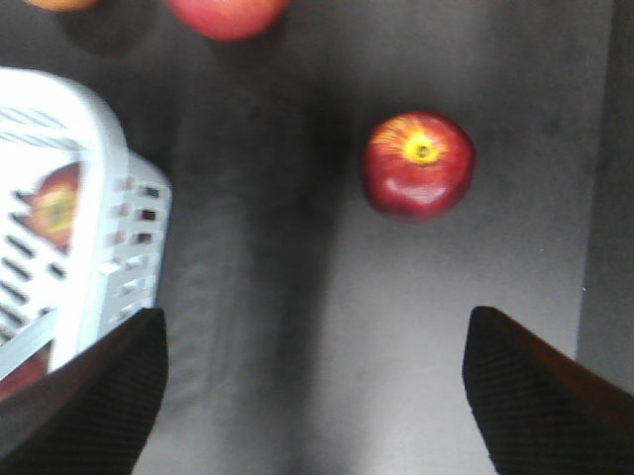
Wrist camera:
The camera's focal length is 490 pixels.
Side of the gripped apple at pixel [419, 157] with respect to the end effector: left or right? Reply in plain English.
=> To line up with the gripped apple at pixel [419, 157], the gripper must shift right.
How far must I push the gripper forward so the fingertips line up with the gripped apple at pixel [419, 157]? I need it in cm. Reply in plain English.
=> For the fingertips to be even with the gripped apple at pixel [419, 157], the arm must advance 20.4 cm.
